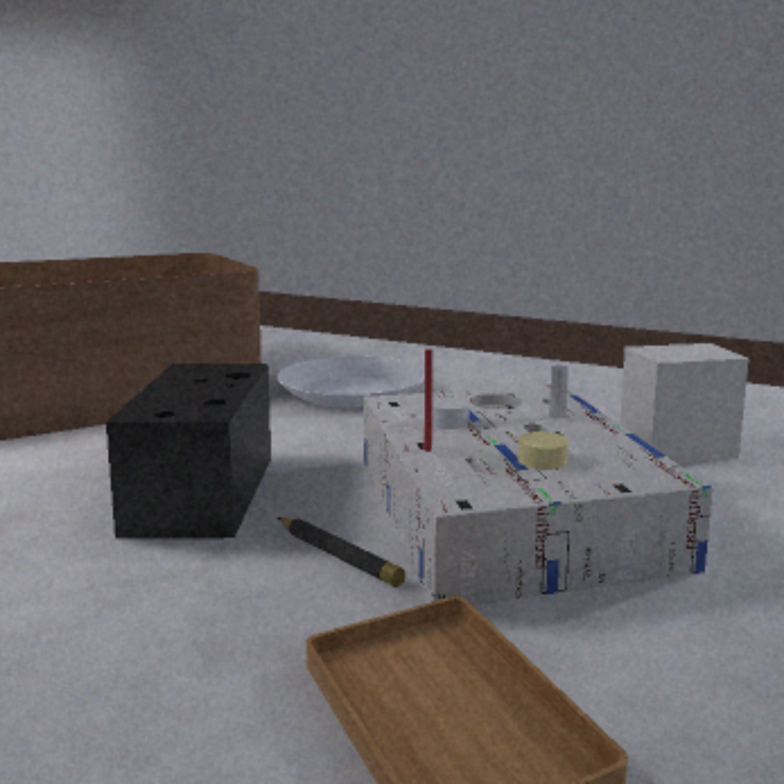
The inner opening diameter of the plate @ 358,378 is 132 mm.
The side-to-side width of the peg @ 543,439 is 28 mm.
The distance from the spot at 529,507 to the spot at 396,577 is 77 mm.
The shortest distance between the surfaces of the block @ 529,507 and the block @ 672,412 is 47 mm.
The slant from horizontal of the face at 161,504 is 90°.
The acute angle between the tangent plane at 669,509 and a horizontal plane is 90°.
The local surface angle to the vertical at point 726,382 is 0°.
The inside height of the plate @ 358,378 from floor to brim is 16 mm.
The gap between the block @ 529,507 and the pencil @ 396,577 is 8 mm.
